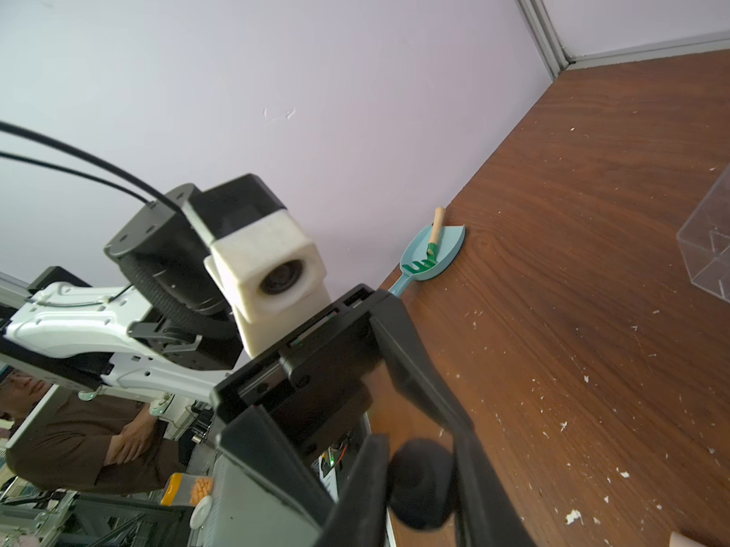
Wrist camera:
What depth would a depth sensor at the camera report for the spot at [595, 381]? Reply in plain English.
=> Measured from the camera, the spot at [595, 381] is 281 mm away.
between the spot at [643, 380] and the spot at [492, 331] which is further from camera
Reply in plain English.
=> Between the spot at [643, 380] and the spot at [492, 331], the more distant from the lens is the spot at [492, 331].
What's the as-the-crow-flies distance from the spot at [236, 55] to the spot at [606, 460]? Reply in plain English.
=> The real-world distance between the spot at [236, 55] and the spot at [606, 460] is approximately 712 mm.
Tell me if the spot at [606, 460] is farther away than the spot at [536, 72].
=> no
